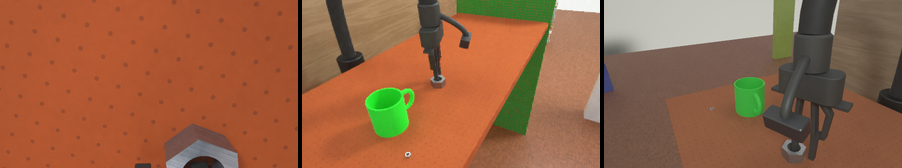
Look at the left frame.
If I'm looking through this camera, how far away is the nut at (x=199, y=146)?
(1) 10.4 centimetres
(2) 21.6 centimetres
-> 1
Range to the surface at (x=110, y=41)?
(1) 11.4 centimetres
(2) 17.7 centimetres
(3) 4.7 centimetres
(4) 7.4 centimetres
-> 1
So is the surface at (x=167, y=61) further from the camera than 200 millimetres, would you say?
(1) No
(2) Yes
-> 1
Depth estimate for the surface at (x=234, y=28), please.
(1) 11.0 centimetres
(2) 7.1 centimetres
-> 1
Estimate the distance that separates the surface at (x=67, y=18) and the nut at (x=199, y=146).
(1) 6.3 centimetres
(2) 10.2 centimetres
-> 2
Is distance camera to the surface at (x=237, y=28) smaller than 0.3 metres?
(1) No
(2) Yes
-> 2
